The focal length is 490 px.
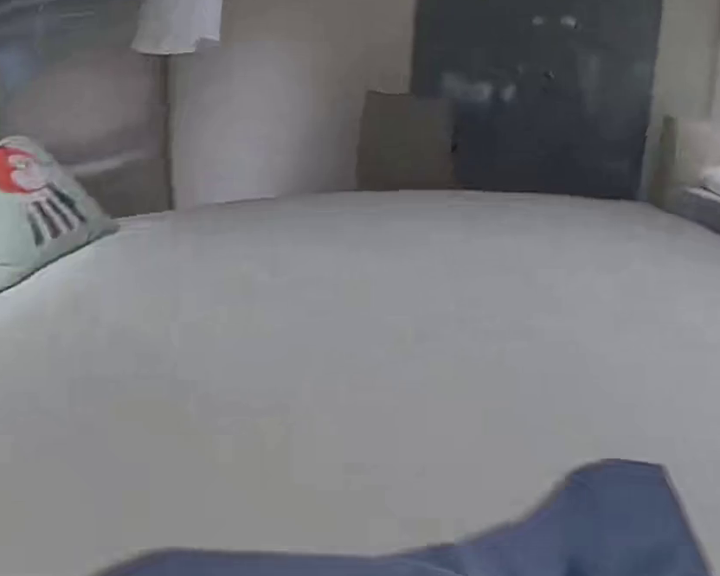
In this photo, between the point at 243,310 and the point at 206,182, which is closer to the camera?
the point at 243,310

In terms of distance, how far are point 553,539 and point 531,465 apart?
0.062 m

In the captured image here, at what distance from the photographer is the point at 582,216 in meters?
0.972

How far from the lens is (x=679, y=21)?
2.410 metres

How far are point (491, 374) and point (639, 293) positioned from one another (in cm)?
27.8

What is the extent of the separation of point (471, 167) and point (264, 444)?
2764 millimetres

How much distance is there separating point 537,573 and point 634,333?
297mm

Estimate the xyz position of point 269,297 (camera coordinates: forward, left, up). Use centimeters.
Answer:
(52.3, 9.5, -0.7)

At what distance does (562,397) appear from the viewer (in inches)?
11.32

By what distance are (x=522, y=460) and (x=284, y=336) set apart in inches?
9.54

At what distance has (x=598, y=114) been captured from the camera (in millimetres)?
2666

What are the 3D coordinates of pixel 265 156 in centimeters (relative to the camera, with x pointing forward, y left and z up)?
(275.7, 54.8, 74.0)

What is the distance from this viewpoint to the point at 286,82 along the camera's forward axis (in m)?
2.662

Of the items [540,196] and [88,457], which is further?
[540,196]

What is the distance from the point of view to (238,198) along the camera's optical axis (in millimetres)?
2809

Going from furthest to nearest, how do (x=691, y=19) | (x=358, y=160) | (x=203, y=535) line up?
(x=691, y=19)
(x=358, y=160)
(x=203, y=535)

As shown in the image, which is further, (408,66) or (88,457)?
(408,66)

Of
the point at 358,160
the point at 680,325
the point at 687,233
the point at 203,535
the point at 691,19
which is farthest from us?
the point at 691,19

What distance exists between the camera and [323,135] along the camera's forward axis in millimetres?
2735

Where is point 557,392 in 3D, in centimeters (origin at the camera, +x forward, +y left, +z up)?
(29.5, -12.7, -6.5)

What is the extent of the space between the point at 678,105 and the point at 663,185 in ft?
1.844

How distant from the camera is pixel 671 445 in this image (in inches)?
8.95

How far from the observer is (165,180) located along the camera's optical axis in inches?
104.99
